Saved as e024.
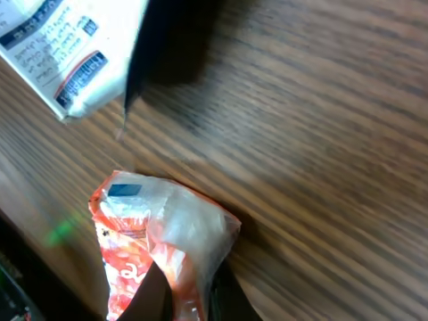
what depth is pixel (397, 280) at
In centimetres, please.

About 7.1 cm from the camera.

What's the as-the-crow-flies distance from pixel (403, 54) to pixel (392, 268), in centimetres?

roughly 4.8 cm

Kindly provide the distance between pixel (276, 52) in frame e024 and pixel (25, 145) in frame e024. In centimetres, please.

roughly 15.6 cm

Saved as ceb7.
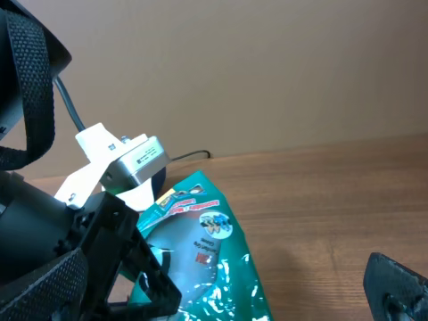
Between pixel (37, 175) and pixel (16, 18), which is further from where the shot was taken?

Pixel (37, 175) is the farther one.

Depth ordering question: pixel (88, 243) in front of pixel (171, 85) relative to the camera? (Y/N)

Y

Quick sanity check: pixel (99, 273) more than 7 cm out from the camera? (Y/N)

Y

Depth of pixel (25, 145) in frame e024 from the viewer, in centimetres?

15.9 cm or so.

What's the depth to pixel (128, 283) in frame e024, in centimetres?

I'd estimate 10.6 cm.

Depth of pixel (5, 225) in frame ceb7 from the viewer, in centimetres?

Around 14.0 cm.

